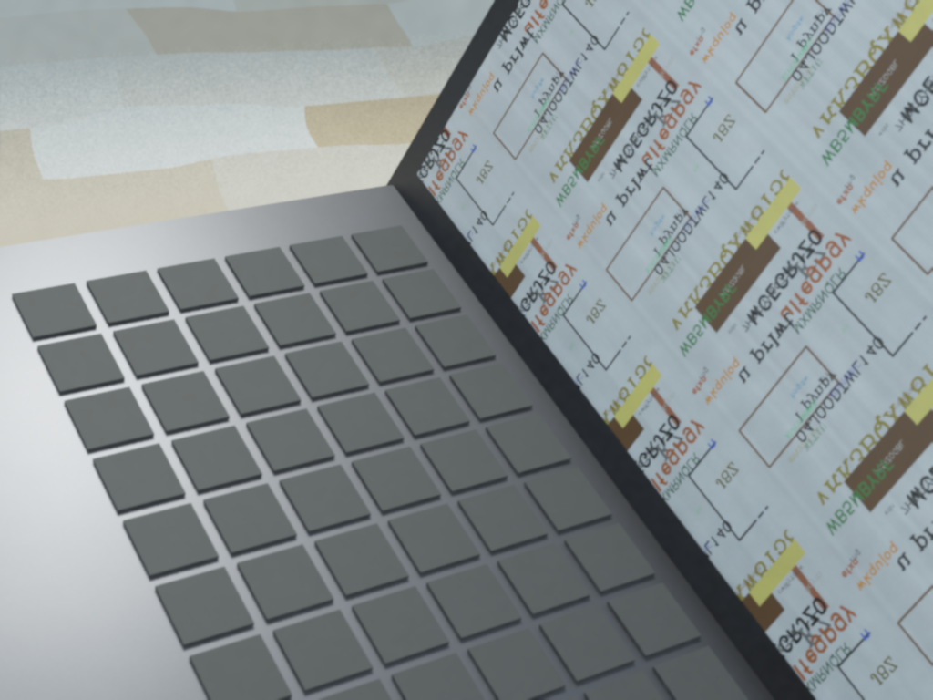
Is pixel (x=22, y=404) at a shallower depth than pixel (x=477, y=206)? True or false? true
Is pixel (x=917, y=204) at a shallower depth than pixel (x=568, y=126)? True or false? true
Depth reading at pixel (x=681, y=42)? Depth: 379 mm.
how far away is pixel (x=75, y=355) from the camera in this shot About 377 mm.
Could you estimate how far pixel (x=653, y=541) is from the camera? Somewhere near 378 mm.
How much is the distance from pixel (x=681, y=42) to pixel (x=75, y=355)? approx 164 mm
